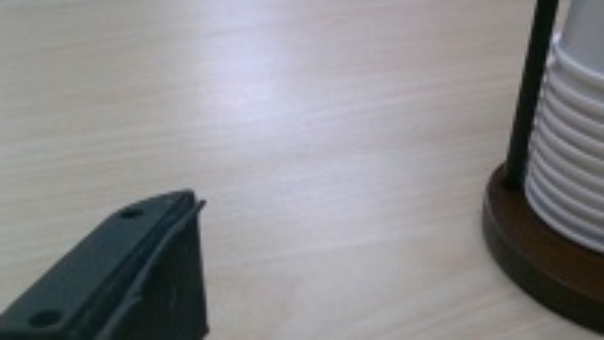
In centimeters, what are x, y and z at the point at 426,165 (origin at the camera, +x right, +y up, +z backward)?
(5.1, 0.2, -26.5)

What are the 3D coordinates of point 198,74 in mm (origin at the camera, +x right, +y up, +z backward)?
(-52, 49, -352)

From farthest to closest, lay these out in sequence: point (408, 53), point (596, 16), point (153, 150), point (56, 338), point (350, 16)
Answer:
1. point (350, 16)
2. point (408, 53)
3. point (153, 150)
4. point (596, 16)
5. point (56, 338)

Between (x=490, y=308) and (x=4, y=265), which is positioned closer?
(x=490, y=308)

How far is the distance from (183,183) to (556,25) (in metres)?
0.294

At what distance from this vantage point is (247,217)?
0.776 ft

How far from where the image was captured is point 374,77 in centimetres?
34.6

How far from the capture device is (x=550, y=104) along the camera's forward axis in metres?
0.194

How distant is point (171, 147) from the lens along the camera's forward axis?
0.926ft

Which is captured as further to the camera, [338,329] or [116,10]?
[116,10]

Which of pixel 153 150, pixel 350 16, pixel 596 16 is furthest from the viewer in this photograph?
pixel 350 16

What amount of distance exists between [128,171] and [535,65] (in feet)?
0.519

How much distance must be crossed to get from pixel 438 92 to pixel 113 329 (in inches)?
10.99

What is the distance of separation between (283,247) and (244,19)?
0.243 metres

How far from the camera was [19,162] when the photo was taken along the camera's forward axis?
10.81 inches

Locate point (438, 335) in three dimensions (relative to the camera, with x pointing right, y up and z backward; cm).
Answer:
(3.9, -4.7, -18.2)

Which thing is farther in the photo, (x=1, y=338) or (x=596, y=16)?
(x=596, y=16)

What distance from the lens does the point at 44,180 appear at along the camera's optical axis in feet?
0.859

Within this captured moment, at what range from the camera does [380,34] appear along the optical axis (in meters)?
0.408

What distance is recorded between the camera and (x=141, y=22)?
0.424 m

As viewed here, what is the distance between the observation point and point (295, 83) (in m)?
0.341

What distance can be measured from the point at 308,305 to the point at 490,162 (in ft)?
0.367
